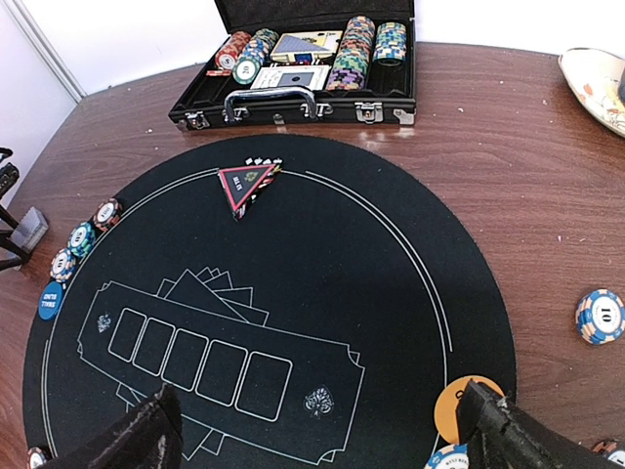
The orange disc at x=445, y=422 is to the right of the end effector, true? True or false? True.
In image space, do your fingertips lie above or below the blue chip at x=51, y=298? Below.
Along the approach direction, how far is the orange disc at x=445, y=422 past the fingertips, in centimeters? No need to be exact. 5 cm.
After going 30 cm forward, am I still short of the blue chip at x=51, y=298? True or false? False.
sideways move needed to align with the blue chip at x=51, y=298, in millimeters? 313 mm left.
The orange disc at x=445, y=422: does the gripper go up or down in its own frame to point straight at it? Down.
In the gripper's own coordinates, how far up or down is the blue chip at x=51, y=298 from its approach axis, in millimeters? 102 mm down.
